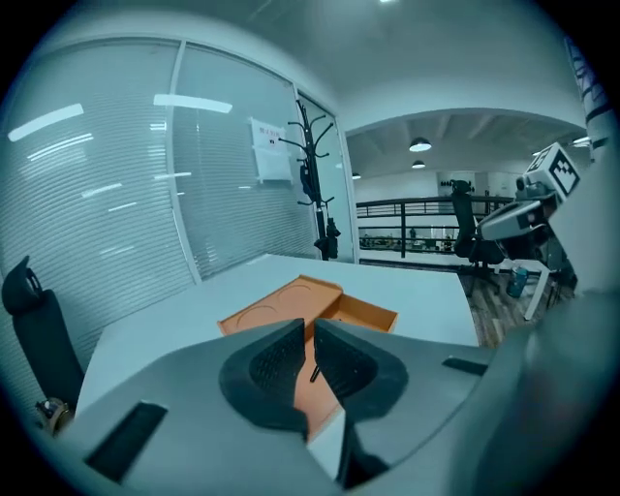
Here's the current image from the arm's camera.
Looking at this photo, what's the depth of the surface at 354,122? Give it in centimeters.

Its depth is about 192 cm.

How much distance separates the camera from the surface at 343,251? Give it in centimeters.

Roughly 213 cm.

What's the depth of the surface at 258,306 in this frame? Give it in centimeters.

Estimated at 31 cm.

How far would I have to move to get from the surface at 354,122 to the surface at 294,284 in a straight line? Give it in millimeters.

roughly 2781 mm

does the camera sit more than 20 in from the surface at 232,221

yes

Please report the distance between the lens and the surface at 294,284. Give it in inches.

About 15 in from the camera.

